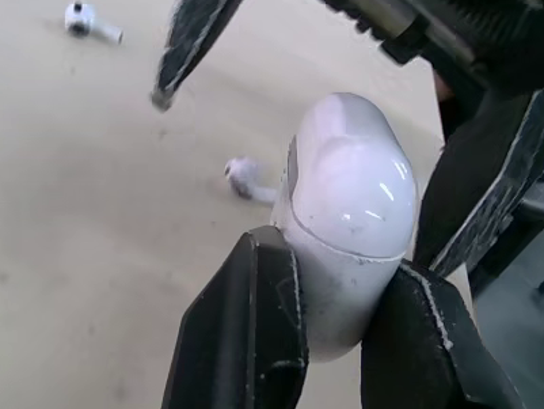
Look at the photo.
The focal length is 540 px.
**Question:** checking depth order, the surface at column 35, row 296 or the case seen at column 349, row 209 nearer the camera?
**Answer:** It looks like the case seen at column 349, row 209 is nearer.

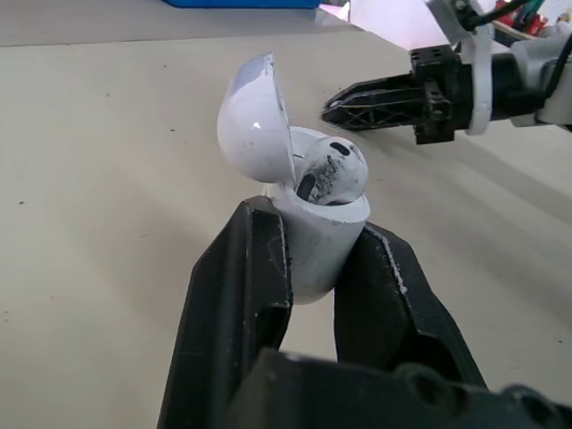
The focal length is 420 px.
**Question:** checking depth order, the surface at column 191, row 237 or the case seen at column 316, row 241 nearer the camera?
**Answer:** It looks like the case seen at column 316, row 241 is nearer.

